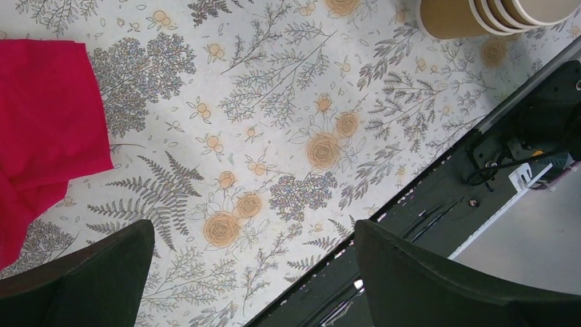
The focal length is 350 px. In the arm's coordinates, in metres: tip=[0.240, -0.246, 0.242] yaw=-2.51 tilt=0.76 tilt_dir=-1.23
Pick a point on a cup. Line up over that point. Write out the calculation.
Cup: pixel (539, 4)
Where the gripper would land: (202, 165)
Error right in the picture ≈ 0.269 m
Error up in the picture ≈ 0.142 m
Picture right, in the arm's axes = (cos(yaw), sin(yaw)) = (cos(-2.51), sin(-2.51)) = (-0.807, -0.590)
Picture up, in the arm's axes = (-sin(yaw), cos(yaw)) = (0.590, -0.807)
Move = error right * picture right + error up * picture up = 0.269 * (-0.807, -0.590) + 0.142 * (0.590, -0.807) = (-0.133, -0.273) m
New position = tip + move = (0.240, -0.246) + (-0.133, -0.273) = (0.107, -0.519) m
Length of the move = sqrt((-0.133)^2 + (-0.273)^2) = 0.304 m
Already lined up (within 0.02 m)? 0.304 >= 0.02, so no
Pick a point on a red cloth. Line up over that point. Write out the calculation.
Red cloth: pixel (15, 136)
Where the gripper would land: (202, 165)
Error right in the picture ≈ -0.169 m
Error up in the picture ≈ 0.033 m
Picture right, in the arm's axes = (cos(yaw), sin(yaw)) = (cos(-2.51), sin(-2.51)) = (-0.807, -0.590)
Picture up, in the arm's axes = (-sin(yaw), cos(yaw)) = (0.590, -0.807)
Move = error right * picture right + error up * picture up = -0.169 * (-0.807, -0.590) + 0.033 * (0.590, -0.807) = (0.156, 0.073) m
New position = tip + move = (0.240, -0.246) + (0.156, 0.073) = (0.396, -0.173) m
Length of the move = sqrt(0.156^2 + 0.073^2) = 0.172 m
Already lined up (within 0.02 m)? 0.172 >= 0.02, so no
